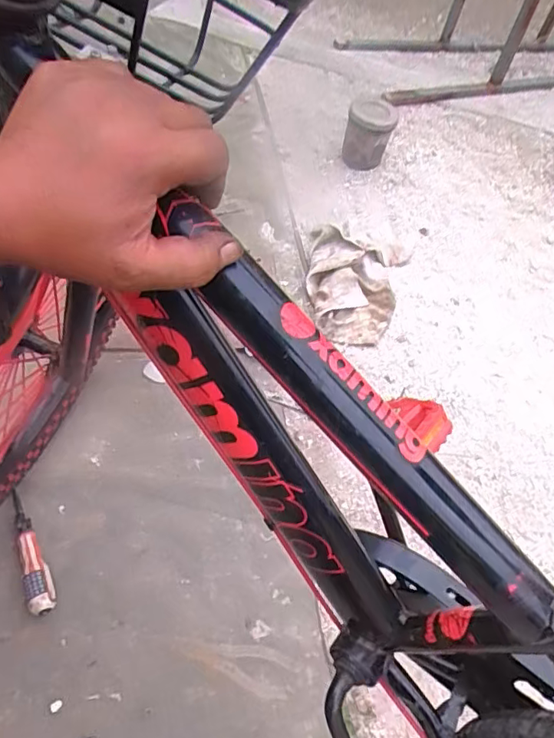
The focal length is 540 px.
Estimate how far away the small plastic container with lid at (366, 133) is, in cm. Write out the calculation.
Edges: (376, 97), (363, 171)
True size: about 17.4 cm
Apparent size = sqrt((376 - 363)^2 + (171 - 97)^2) = 75 px
Depth = focal length * true size / apparent size = 540 * 17.4 / 75 = 125.3 cm
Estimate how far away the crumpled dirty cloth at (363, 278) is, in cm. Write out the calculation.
Edges: (340, 227), (340, 345)
True size: about 23.8 cm
Apparent size = 345 - 227 = 118 px
Depth = focal length * true size / apparent size = 540 * 23.8 / 118 = 108.9 cm
